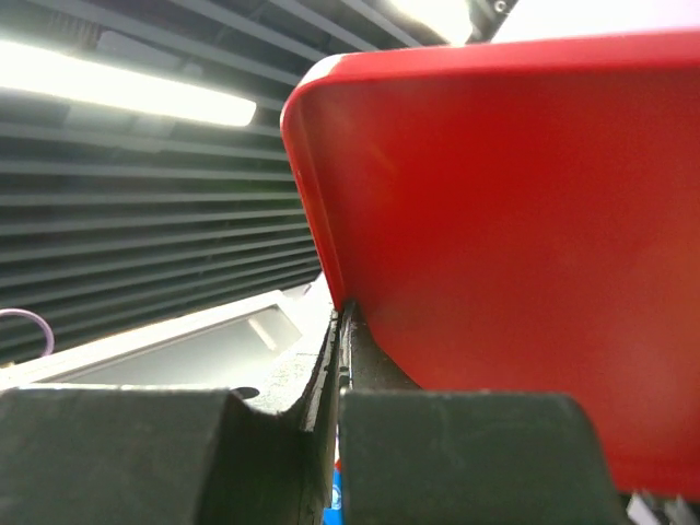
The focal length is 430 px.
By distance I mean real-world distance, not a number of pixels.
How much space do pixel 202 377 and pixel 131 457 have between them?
0.79m

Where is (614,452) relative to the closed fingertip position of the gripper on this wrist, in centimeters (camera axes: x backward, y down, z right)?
(-2.6, 6.1, 11.1)

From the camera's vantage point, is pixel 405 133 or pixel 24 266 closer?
pixel 405 133

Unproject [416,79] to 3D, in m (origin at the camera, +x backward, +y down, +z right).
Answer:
(-0.095, -0.040, 0.013)

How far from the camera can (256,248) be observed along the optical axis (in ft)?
10.59

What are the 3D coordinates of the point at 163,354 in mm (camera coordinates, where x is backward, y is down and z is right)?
(-747, 165, -340)

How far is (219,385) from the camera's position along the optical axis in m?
0.76

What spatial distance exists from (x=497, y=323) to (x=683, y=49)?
3.42 inches

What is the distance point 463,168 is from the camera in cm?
10.8

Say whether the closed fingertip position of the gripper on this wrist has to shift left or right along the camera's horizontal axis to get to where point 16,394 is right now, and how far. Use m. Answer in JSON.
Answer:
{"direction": "left", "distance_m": 0.022}

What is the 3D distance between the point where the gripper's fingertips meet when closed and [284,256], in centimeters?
348.2

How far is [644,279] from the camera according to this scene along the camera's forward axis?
0.12m

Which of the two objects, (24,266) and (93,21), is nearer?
(93,21)

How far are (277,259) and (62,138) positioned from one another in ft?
6.47

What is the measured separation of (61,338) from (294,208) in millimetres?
1658

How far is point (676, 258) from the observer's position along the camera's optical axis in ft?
0.38

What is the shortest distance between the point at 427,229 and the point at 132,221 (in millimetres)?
2408

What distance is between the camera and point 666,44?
0.09 metres

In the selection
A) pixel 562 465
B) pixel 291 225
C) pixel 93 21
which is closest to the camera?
pixel 562 465

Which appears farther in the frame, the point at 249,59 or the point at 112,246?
the point at 112,246

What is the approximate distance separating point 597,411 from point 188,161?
2.39 metres

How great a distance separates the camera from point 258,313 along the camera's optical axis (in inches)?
37.99

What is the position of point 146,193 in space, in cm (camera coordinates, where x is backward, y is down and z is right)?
(-217.8, -34.3, -108.1)

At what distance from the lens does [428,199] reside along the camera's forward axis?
116mm

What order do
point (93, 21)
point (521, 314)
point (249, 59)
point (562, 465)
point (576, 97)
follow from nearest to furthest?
point (562, 465), point (576, 97), point (521, 314), point (93, 21), point (249, 59)

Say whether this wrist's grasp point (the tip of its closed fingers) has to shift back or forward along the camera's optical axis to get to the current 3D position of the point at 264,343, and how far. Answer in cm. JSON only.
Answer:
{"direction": "forward", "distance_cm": 75.3}

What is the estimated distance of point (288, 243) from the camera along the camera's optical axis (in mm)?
3471
